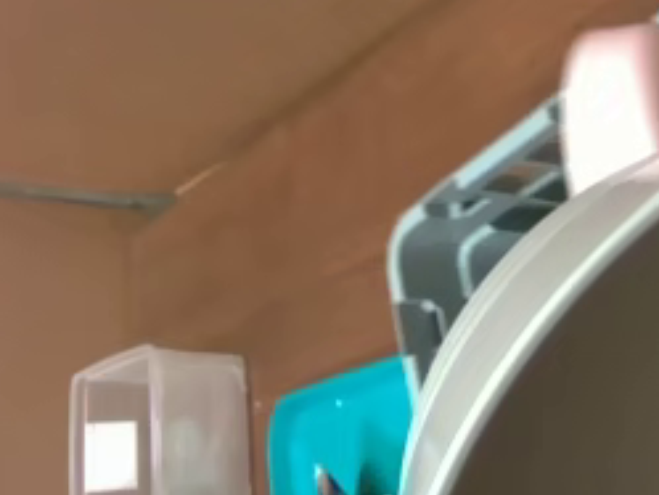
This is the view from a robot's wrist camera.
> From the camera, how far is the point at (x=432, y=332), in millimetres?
432 mm
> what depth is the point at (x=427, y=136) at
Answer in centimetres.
60.5 cm
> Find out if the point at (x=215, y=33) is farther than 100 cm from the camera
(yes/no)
no
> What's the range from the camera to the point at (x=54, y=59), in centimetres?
69.4 cm
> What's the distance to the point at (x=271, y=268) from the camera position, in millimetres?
817 mm
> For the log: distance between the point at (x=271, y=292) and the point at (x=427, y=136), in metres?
0.271 m
